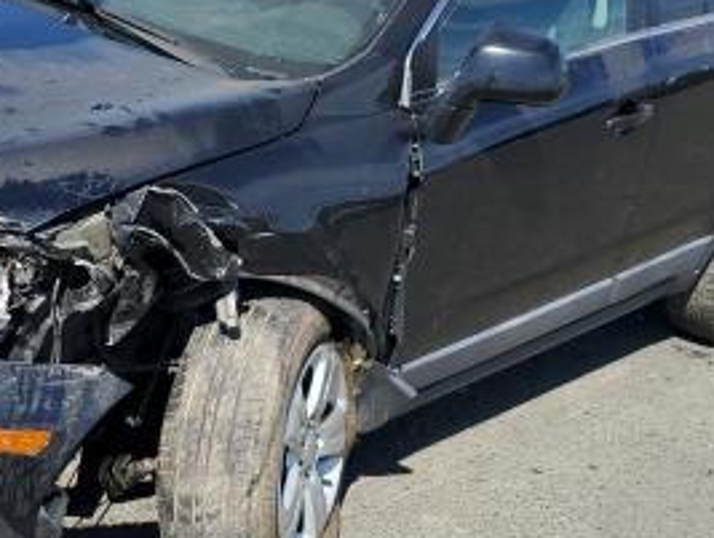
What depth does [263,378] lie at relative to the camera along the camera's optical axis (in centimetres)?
320

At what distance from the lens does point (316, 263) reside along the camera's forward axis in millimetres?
3377

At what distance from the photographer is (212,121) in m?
3.25

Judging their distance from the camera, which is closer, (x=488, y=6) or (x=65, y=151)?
(x=65, y=151)

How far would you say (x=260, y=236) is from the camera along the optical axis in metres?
3.23

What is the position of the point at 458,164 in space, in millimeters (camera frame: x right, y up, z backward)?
(256, 266, -3747)

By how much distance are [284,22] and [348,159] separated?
0.53 m

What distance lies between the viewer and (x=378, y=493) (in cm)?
418

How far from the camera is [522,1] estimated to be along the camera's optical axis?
404 centimetres

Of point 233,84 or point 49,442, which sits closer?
point 49,442

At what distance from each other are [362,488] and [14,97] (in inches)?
63.0

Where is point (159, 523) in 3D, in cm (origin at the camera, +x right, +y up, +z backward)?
(-47, -60, -343)

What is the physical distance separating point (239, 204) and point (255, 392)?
41cm

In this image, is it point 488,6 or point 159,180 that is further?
point 488,6

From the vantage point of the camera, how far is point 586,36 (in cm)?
432

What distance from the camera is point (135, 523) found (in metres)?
3.70

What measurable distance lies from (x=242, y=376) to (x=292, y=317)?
0.20 metres

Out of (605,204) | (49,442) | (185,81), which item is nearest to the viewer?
(49,442)

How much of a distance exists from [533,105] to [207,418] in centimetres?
124

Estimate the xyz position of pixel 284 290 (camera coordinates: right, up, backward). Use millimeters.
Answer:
(-166, -49, -3352)

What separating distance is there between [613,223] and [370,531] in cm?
126

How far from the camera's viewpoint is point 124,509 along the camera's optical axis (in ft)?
12.2

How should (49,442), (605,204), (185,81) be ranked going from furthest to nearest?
(605,204) > (185,81) > (49,442)
